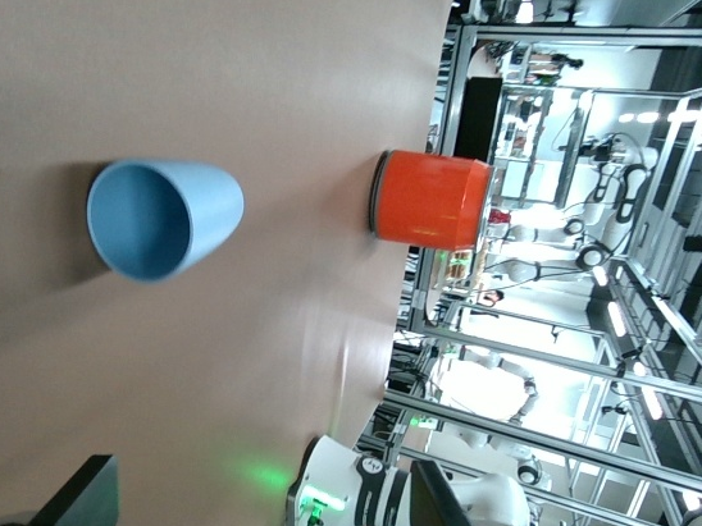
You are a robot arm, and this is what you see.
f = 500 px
Operator: If a crop mistakenly cut the cup out of the photo, which half was kept, left or right? Answer in JSON.
Robot: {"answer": "right"}
Operator: Is the horizontal gap from the cup to the left edge bigger than half the image width? Answer in JSON.
Robot: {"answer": "no"}
